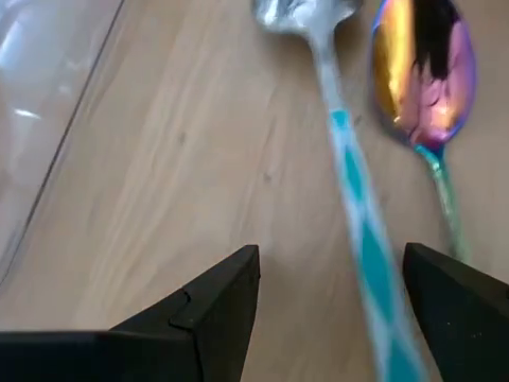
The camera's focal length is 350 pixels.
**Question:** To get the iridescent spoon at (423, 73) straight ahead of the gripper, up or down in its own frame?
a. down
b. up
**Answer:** b

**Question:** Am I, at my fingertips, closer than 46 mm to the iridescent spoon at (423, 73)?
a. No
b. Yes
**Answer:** a

